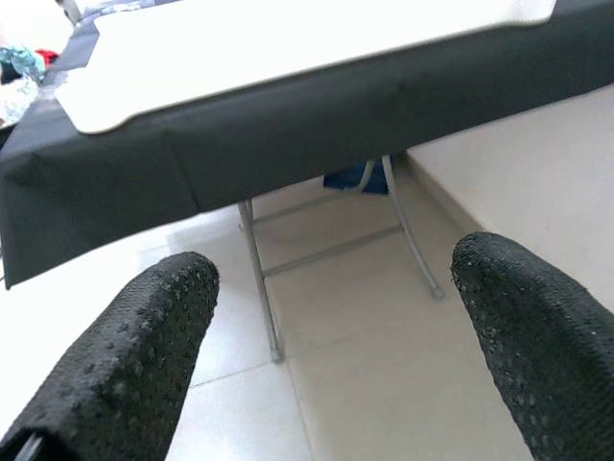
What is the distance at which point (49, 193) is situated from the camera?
1.239ft

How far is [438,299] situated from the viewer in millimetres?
1051

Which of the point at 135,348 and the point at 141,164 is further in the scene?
the point at 141,164

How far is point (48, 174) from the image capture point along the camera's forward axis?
14.72 inches

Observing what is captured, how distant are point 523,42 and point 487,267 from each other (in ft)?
1.467

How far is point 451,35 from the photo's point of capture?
41.9 cm

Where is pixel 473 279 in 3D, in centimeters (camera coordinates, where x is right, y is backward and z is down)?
(3.8, -9.1, 1.1)

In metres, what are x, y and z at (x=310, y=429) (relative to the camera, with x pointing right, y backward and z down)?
(-0.001, -0.848, 0.433)

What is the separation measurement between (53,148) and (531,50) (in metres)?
0.511

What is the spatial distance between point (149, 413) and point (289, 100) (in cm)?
36.2

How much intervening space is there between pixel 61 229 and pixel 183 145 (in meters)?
0.149

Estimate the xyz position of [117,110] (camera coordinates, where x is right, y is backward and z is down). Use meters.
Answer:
(-0.183, -0.369, -0.113)

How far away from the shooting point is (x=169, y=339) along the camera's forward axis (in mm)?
73

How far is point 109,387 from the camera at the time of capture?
58mm

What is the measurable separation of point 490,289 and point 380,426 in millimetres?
857

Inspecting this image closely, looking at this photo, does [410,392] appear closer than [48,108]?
No

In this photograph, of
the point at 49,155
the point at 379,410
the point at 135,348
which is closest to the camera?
the point at 135,348

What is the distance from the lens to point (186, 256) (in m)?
0.095

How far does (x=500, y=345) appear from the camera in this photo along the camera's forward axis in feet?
0.270

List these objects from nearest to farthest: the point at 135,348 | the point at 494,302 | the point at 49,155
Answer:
1. the point at 135,348
2. the point at 494,302
3. the point at 49,155

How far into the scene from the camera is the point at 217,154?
0.395 meters

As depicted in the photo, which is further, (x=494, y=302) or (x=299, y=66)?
(x=299, y=66)

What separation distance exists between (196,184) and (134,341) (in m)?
0.359
